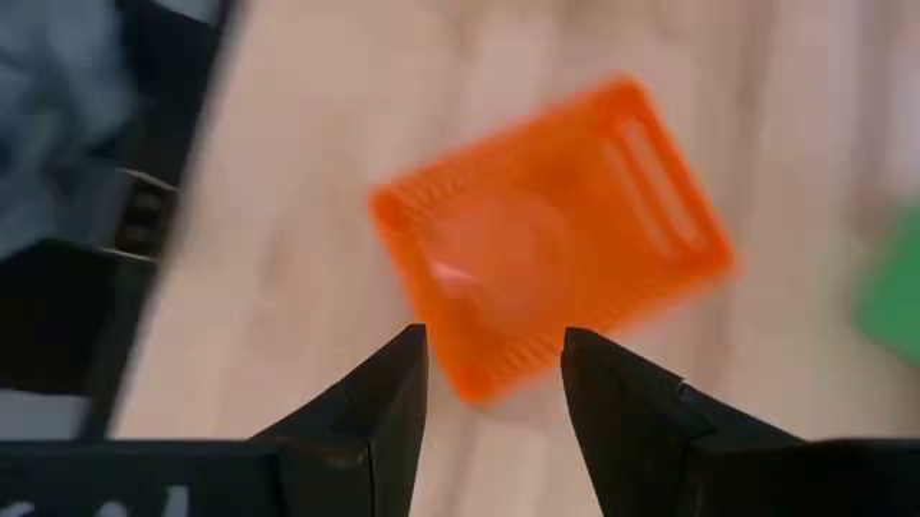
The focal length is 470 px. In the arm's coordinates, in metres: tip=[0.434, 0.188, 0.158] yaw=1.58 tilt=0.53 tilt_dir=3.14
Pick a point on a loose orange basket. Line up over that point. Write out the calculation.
Loose orange basket: at (554, 231)
Where the gripper would land: (475, 344)
Offset right in the picture ≈ 0.048 m
Offset up in the picture ≈ 0.066 m
Picture right, in the arm's axes = (cos(yaw), sin(yaw)) = (cos(1.58), sin(1.58)) = (-0.009, 1.000)
Picture up, in the arm's axes = (-sin(yaw), cos(yaw)) = (-1.000, -0.009)
Move = offset right × picture right + offset up × picture up = 0.048 × (-0.009, 1.000) + 0.066 × (-1.000, -0.009) = (-0.066, 0.047) m
Goal = tip + move = (0.434, 0.188) + (-0.066, 0.047) = (0.368, 0.235) m
Length of the move = √((-0.066)² + 0.047²) = 0.081 m
Lined up to begin with (within 0.02 m)? 0.081 ≥ 0.02, so no
